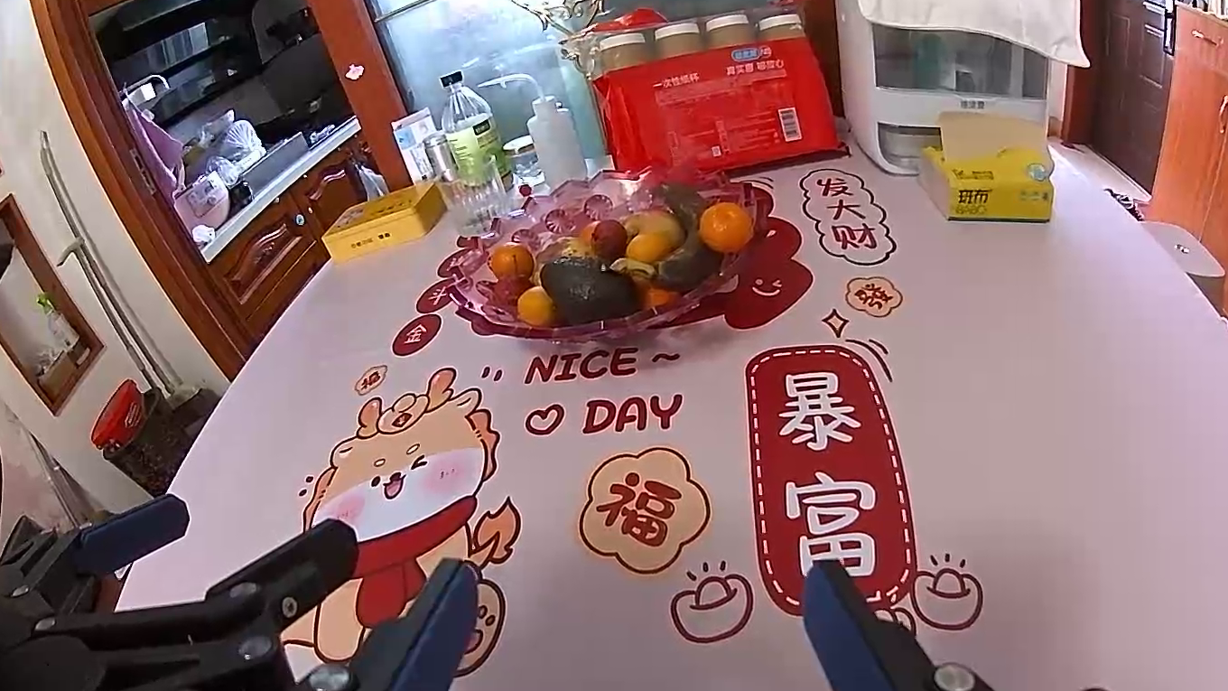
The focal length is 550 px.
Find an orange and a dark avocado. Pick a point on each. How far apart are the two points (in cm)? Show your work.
Orange: at (725, 228), depth ≈ 39.6 cm
Dark avocado: at (590, 294), depth ≈ 40.0 cm
Gap in the image plane ≈ 11.3 cm
Depth gap = 40.0 − 39.6 = 0.4 cm
Distance = √(gap in the image plane² + depth gap²) = √(11.3² + 0.4²) = 11.3 cm
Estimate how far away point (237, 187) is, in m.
1.23
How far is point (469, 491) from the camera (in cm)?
37.6
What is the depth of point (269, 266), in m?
1.36
